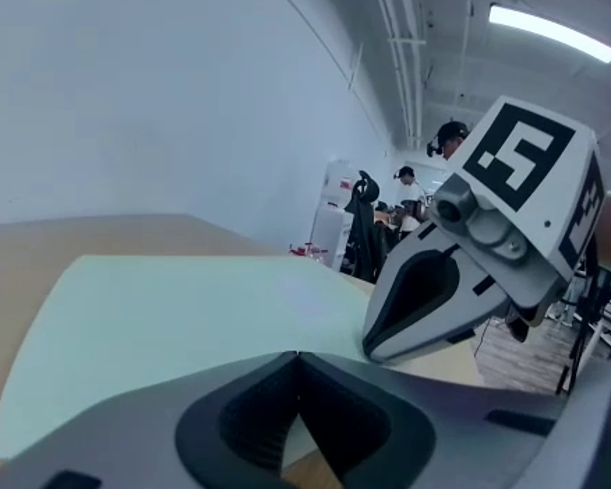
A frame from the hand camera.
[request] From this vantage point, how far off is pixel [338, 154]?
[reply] 215.5 cm.
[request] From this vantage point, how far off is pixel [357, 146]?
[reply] 259.7 cm.
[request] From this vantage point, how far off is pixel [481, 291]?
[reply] 10.0 cm.
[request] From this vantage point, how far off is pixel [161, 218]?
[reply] 69.3 cm.
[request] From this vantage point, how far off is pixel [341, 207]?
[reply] 205.5 cm.
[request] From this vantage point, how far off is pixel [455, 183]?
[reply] 11.7 cm.
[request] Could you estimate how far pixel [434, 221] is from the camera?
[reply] 14.9 cm.
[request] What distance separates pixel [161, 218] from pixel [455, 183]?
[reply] 86.0 cm.
